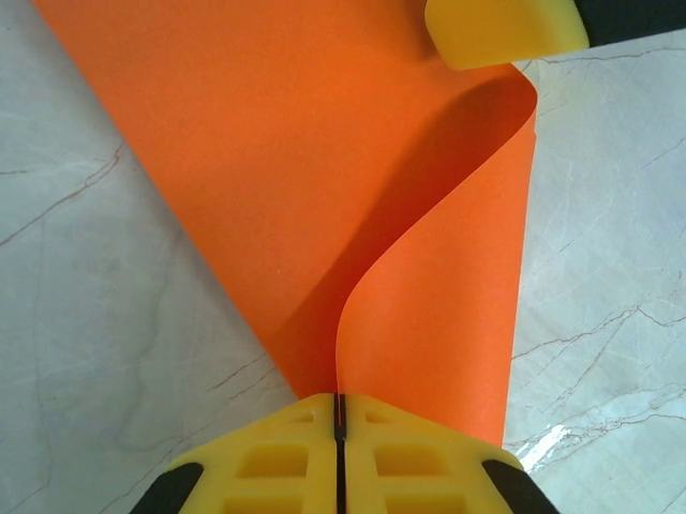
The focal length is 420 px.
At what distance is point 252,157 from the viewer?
0.090 meters

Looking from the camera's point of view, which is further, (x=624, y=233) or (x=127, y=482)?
(x=624, y=233)

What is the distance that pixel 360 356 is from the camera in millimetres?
99

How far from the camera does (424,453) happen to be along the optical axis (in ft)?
0.225

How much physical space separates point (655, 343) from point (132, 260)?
0.529 feet

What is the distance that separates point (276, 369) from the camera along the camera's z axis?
0.095m

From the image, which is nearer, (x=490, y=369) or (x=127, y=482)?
(x=127, y=482)

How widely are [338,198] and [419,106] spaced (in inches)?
1.26

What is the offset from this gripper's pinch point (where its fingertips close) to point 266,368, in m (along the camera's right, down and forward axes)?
(-0.017, -0.010, 0.001)

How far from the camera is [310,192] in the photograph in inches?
3.72

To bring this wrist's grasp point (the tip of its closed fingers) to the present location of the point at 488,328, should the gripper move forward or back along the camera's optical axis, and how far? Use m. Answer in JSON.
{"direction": "forward", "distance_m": 0.018}

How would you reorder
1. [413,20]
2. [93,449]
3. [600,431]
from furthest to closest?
[600,431]
[413,20]
[93,449]

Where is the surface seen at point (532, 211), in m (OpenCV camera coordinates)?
(0.056, -0.013, 0.120)

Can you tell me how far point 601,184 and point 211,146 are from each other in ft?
0.383

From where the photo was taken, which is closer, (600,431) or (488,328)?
(488,328)

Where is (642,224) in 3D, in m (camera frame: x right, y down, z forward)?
(0.101, -0.011, 0.137)

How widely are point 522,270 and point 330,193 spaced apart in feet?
0.202

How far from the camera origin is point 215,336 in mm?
90

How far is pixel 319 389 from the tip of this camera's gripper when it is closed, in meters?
0.008

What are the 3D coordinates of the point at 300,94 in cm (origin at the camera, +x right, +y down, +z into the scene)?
(-0.8, -3.6, 9.3)

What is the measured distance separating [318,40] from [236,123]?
0.091 ft

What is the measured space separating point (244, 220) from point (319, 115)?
2.9cm

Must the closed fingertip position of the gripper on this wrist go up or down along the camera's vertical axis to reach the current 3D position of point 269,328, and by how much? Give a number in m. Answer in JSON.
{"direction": "up", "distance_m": 0.020}

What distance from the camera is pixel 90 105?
3.19 inches

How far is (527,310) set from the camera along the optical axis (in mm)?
121

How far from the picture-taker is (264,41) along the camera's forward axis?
0.090m

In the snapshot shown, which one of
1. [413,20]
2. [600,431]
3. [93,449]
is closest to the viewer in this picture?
[93,449]
